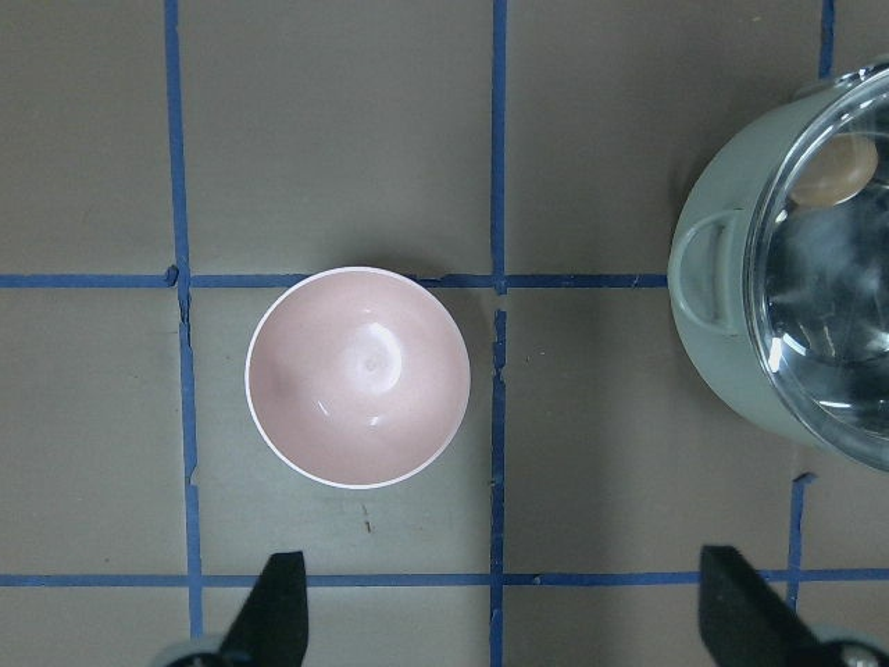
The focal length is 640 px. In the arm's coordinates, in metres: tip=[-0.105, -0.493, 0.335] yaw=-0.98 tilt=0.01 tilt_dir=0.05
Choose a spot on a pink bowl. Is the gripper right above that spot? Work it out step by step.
Pink bowl: at (356, 375)
Where the gripper would land: (464, 381)
Error right in the picture ≈ -0.081 m
Error up in the picture ≈ -0.004 m
Picture right, in the arm's axes = (cos(yaw), sin(yaw)) = (cos(-0.98), sin(-0.98)) = (0.557, -0.830)
Picture up, in the arm's axes = (-sin(yaw), cos(yaw)) = (0.830, 0.557)
Move = error right · picture right + error up · picture up = -0.081 · (0.557, -0.830) + (-0.004) · (0.830, 0.557) = (-0.048, 0.065) m
Goal = tip + move = (-0.105, -0.493) + (-0.048, 0.065) = (-0.153, -0.428) m
Length of the move = √((-0.048)² + 0.065²) = 0.081 m
Lined up (within 0.02 m)? 0.081 ≥ 0.02, so no
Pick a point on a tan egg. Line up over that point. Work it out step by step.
Tan egg: at (841, 167)
Where the gripper would land: (464, 381)
Error right in the picture ≈ 0.241 m
Error up in the picture ≈ 0.139 m
Picture right, in the arm's axes = (cos(yaw), sin(yaw)) = (cos(-0.98), sin(-0.98)) = (0.557, -0.830)
Picture up, in the arm's axes = (-sin(yaw), cos(yaw)) = (0.830, 0.557)
Move = error right · picture right + error up · picture up = 0.241 · (0.557, -0.830) + 0.139 · (0.830, 0.557) = (0.250, -0.123) m
Goal = tip + move = (-0.105, -0.493) + (0.250, -0.123) = (0.145, -0.616) m
Length of the move = √(0.250² + (-0.123)²) = 0.279 m
Lined up already (within 0.02 m)? 0.279 ≥ 0.02, so no
